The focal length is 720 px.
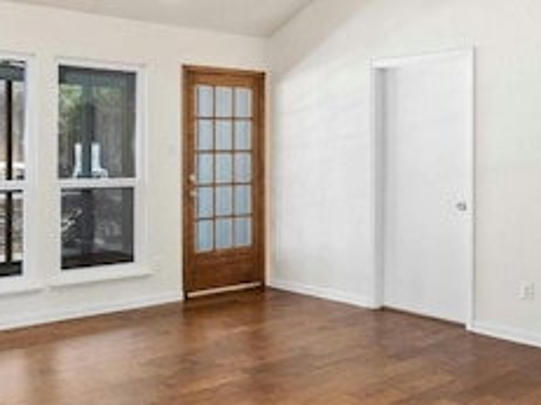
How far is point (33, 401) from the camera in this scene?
370 cm

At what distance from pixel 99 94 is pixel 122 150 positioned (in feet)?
1.74

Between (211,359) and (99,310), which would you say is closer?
(211,359)

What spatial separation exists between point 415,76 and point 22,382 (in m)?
3.86

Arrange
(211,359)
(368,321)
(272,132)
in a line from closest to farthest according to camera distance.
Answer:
(211,359) → (368,321) → (272,132)

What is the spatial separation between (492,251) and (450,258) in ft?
1.64

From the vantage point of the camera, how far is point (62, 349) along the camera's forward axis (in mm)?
4682

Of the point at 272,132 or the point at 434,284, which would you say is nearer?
the point at 434,284

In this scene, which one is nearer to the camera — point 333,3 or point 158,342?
point 158,342

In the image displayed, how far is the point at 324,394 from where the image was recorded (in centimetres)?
400

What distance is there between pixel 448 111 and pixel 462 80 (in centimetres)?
27

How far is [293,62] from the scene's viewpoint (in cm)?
678

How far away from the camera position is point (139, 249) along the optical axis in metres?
6.17

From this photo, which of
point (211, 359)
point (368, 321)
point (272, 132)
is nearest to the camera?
point (211, 359)

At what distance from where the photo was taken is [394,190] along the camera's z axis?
6235 mm

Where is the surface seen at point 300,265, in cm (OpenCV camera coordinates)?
(25, 60, 687)

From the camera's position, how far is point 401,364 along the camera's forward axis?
15.2 feet

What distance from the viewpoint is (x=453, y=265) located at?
19.2 ft

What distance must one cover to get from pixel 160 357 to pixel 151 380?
1.61 ft

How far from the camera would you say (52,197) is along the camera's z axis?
5449 millimetres

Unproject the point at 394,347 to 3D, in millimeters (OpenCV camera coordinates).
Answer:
(804, 978, 5002)

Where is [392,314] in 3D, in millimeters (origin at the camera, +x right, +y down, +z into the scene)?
(947, 909, 6006)

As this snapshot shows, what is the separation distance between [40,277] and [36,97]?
1.39m
